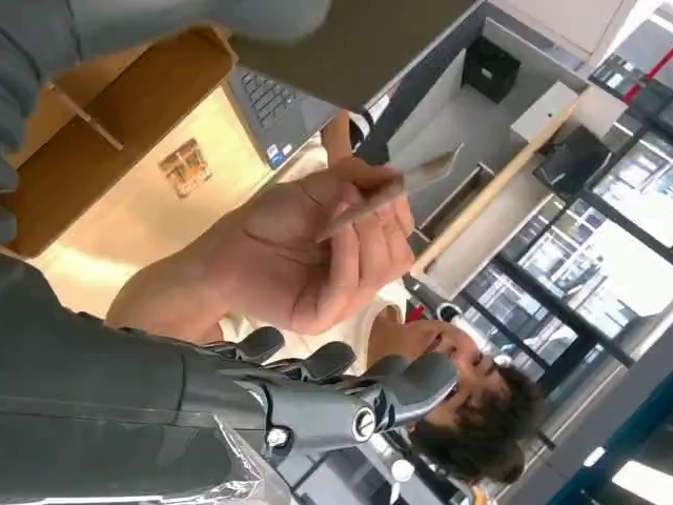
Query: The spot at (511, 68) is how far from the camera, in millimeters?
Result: 2581 mm
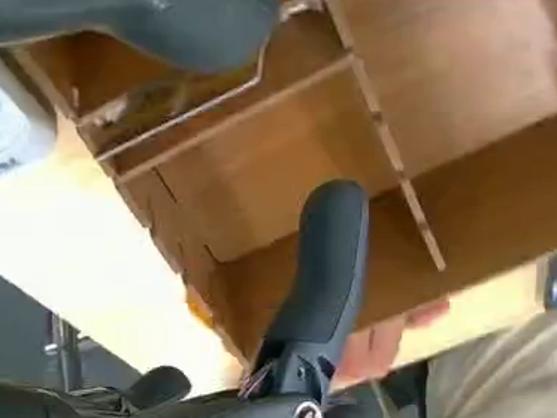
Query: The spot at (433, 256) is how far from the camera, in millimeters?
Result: 262 mm
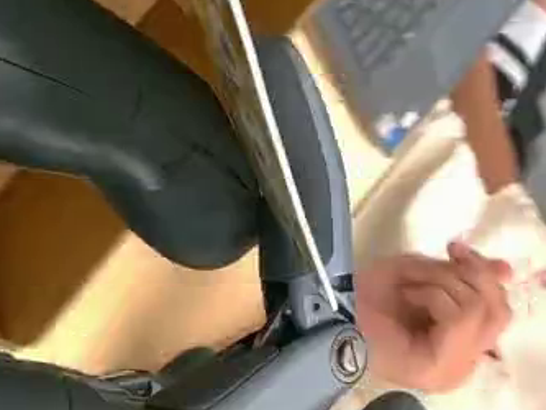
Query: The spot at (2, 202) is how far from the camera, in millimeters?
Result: 274 mm
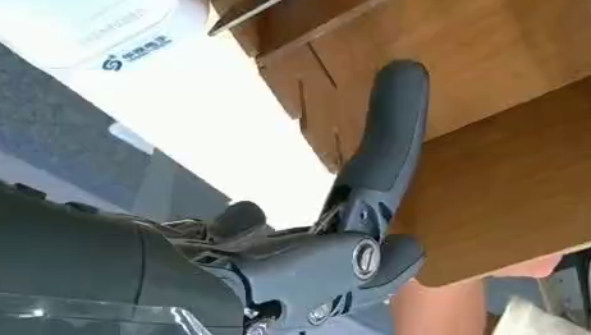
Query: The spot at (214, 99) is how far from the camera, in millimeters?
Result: 310 mm
